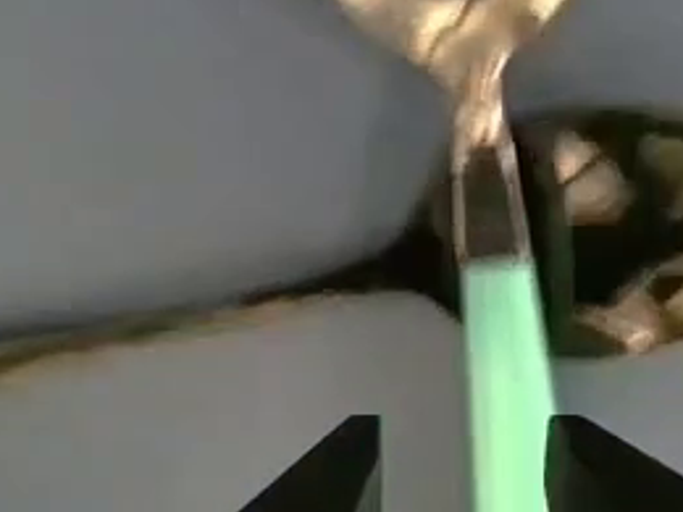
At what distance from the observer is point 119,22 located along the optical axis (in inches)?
5.02

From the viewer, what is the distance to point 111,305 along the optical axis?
14.3 cm

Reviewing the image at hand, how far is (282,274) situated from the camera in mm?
136

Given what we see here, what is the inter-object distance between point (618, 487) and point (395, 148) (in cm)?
6.3

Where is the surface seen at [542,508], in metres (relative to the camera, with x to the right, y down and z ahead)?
(0.032, 0.039, 0.129)

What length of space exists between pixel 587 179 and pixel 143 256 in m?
0.069

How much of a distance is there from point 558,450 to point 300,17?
6.9 centimetres

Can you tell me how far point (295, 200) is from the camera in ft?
0.431

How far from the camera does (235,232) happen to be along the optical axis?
0.135 meters

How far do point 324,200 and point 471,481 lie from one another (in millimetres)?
55

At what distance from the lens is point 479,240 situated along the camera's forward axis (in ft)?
0.395

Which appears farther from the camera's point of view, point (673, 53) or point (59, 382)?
point (59, 382)

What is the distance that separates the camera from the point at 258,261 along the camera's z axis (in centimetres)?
13.6

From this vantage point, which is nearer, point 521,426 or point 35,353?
point 521,426

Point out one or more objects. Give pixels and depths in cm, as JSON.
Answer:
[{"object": "all-metal spoon", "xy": [306, 295], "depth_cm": 13.6}, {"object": "teal spoon", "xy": [474, 164], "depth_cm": 12.0}]

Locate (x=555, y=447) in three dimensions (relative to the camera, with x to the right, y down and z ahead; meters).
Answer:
(0.026, 0.023, 0.101)

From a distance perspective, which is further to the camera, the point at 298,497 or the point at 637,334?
the point at 637,334

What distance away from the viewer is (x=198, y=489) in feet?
0.500
